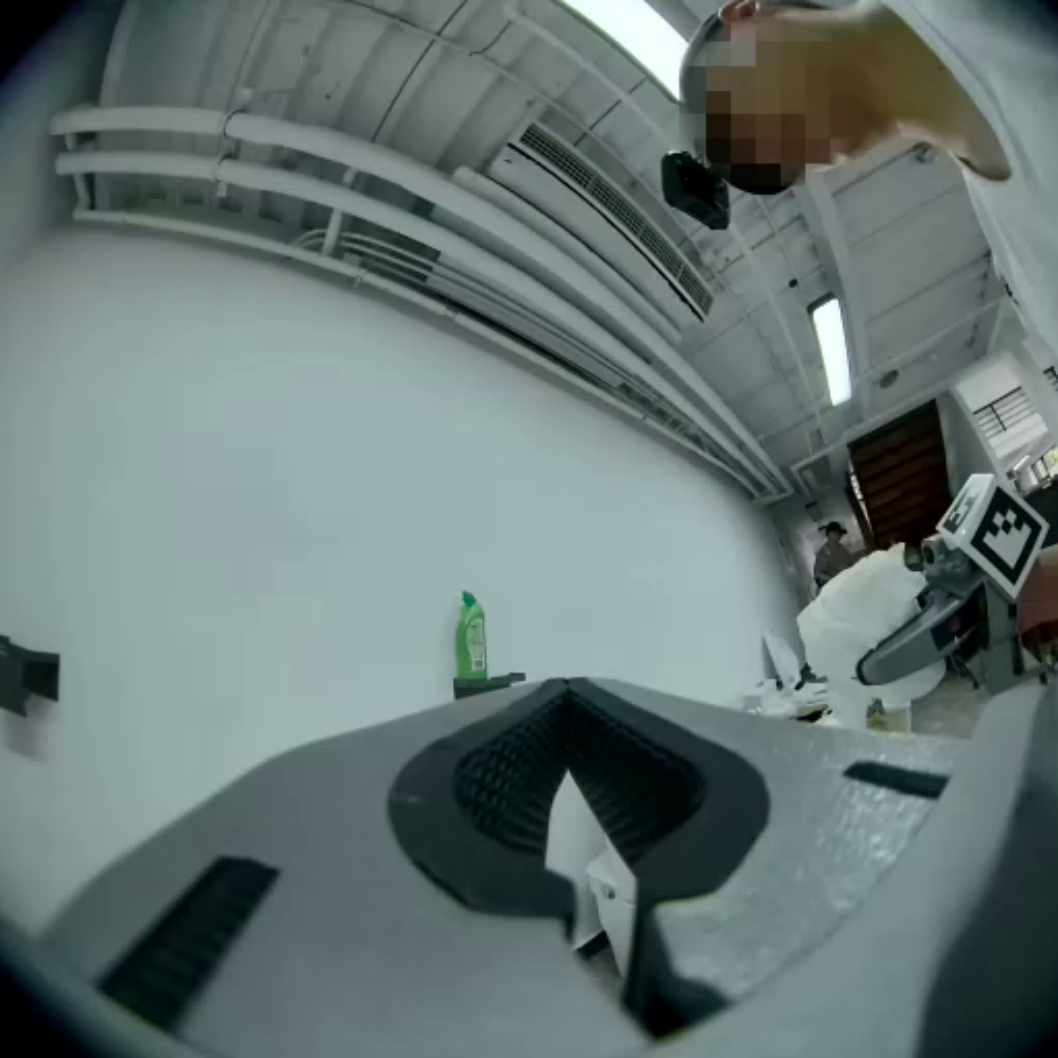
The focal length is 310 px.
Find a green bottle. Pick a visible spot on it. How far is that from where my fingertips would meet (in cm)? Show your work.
Where the fingertips would meet: at (583, 668), depth ≈ 11.0 cm
Green bottle: at (471, 647), depth ≈ 77.7 cm
Ahead = object depth - fingertip depth = 77.7 - 11.0 = 66.7 cm
Right of the fingertips ≈ -24.8 cm
Down from the fingertips ≈ 27.0 cm
Straight-line distance = √(ahead² + right² + down²) = √(66.7² + (-24.8)² + 27.0²) = 76.1 cm
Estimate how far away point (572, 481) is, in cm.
139.8
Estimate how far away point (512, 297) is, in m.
1.28
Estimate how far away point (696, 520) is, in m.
2.18
